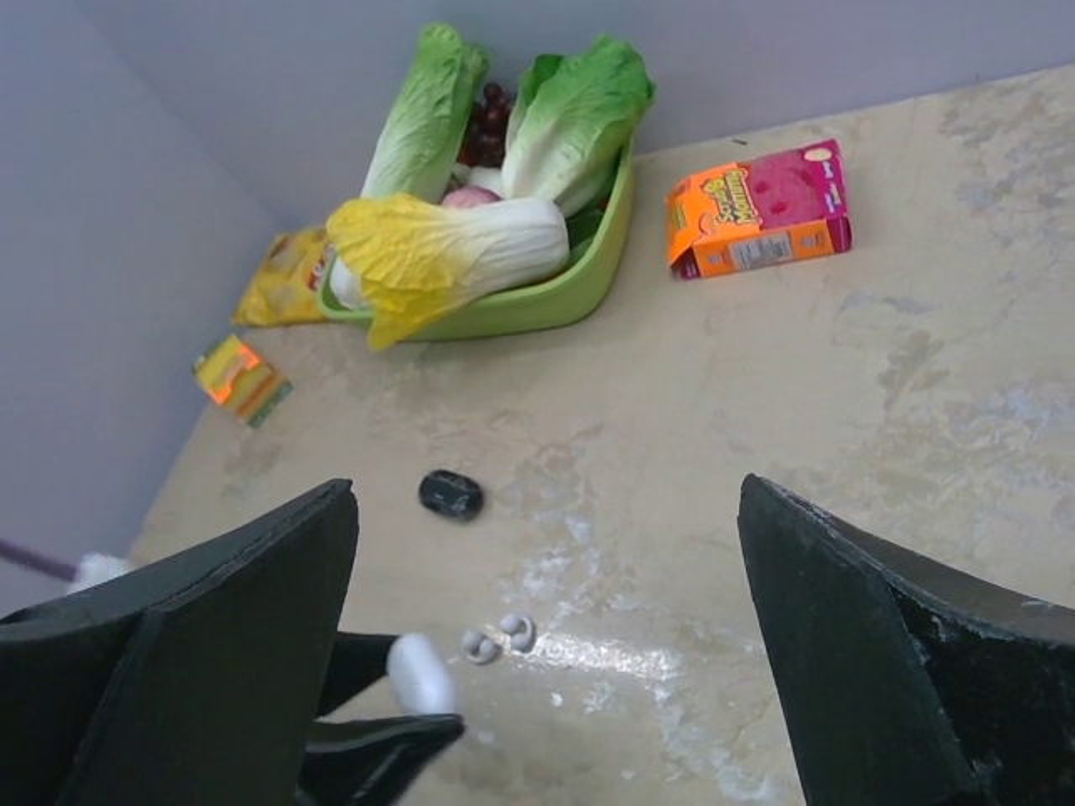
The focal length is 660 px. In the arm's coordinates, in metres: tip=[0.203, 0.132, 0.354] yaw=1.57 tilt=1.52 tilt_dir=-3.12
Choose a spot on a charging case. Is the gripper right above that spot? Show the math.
Charging case: pixel (420, 672)
Going straight down, the gripper lands at: (778, 750)
Error right in the image ≈ -0.169 m
Error up in the image ≈ 0.030 m
Image right, in the arm's axes = (cos(yaw), sin(yaw)) = (cos(1.57), sin(1.57)) = (0.001, 1.000)
Image up, in the arm's axes = (-sin(yaw), cos(yaw)) = (-1.000, 0.001)
Move = error right · image right + error up · image up = -0.169 · (0.001, 1.000) + 0.030 · (-1.000, 0.001) = (-0.030, -0.169) m
New position = tip + move = (0.203, 0.132) + (-0.030, -0.169) = (0.173, -0.037) m
Length of the move = √((-0.030)² + (-0.169)²) = 0.172 m
Lined up (within 0.02 m)? 0.172 ≥ 0.02, so no
